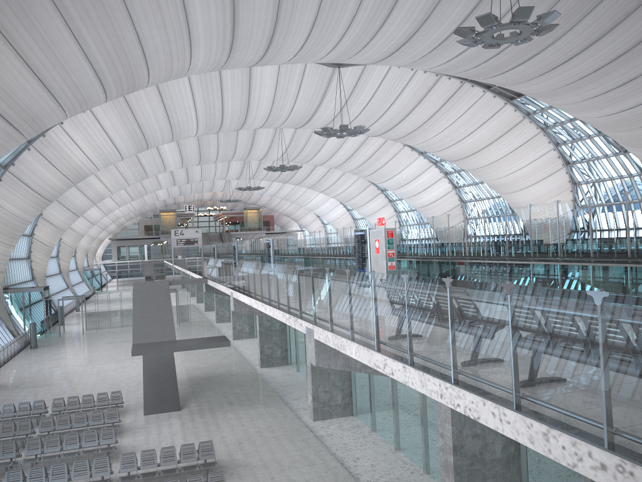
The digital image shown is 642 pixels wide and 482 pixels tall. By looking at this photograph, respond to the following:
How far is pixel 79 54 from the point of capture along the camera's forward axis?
22.2 meters

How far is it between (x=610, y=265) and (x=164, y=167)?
186 feet

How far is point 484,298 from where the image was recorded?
16.2 feet

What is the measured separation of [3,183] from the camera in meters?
36.8

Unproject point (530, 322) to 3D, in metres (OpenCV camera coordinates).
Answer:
(1.64, 0.64, 4.37)

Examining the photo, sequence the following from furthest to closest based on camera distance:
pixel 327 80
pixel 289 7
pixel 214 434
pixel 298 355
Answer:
1. pixel 327 80
2. pixel 298 355
3. pixel 289 7
4. pixel 214 434

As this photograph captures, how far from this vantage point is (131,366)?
31.8m

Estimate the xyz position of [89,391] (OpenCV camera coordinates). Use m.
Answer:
(-10.93, 7.13, 26.30)

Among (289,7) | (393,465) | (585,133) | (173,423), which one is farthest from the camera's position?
(585,133)

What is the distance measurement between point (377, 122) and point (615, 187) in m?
20.8

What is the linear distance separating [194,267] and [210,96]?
42.5 ft

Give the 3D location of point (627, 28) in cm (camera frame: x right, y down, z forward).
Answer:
(1591, -1100, 2883)

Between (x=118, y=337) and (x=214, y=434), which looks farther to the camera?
(x=118, y=337)

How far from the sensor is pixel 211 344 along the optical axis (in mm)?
21087

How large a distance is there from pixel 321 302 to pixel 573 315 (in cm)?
601

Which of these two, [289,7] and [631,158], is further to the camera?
[631,158]

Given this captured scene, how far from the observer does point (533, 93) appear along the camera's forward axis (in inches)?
1456

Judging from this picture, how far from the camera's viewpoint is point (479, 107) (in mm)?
45852

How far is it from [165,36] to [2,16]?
6.30m

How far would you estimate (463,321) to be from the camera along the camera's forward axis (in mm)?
5307

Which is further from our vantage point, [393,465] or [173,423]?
[173,423]

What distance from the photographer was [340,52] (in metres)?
30.4

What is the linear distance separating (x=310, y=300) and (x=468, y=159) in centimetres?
4498
